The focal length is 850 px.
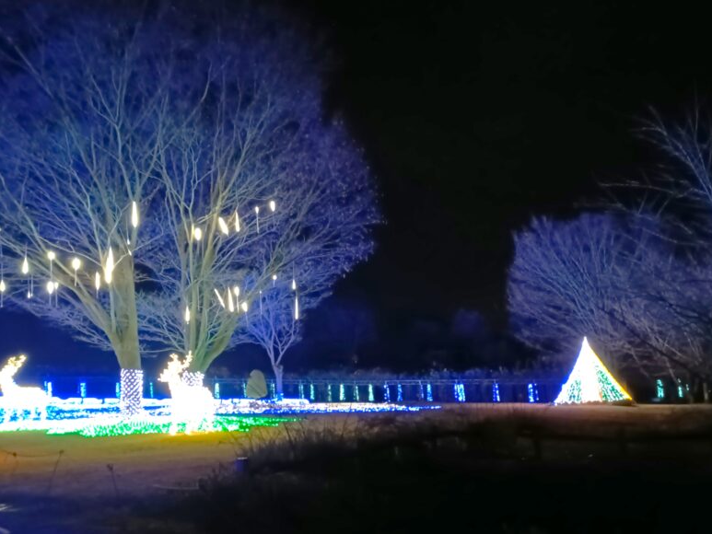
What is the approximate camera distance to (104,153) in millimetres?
26571

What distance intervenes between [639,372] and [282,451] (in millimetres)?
23532

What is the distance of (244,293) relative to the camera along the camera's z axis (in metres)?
30.8

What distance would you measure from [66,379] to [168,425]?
2441 cm

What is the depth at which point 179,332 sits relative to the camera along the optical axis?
35714 millimetres

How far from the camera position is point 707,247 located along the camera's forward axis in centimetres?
1310

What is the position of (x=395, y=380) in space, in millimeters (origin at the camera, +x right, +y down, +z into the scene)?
(2087, 6004, 45011)

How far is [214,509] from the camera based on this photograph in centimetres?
1106

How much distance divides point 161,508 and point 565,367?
3089cm

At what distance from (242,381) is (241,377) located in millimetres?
1489

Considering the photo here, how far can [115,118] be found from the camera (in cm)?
2592

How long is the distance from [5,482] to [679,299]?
12192 mm

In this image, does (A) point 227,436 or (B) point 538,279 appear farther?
(B) point 538,279

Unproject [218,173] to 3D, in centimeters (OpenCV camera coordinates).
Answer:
(-442, -301, 2742)

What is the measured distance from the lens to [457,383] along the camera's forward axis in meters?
41.5

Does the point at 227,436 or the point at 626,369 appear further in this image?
the point at 626,369

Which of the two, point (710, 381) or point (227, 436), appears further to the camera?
point (227, 436)

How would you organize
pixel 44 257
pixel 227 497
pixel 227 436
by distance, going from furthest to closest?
pixel 44 257 > pixel 227 436 > pixel 227 497

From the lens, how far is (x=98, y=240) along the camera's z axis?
27335 millimetres

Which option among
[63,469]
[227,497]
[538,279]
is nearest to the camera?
[227,497]

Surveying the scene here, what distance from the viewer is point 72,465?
17.8 meters

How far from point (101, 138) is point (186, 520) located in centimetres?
1798

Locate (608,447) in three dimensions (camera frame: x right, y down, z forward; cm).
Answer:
(361, 259, 1221)
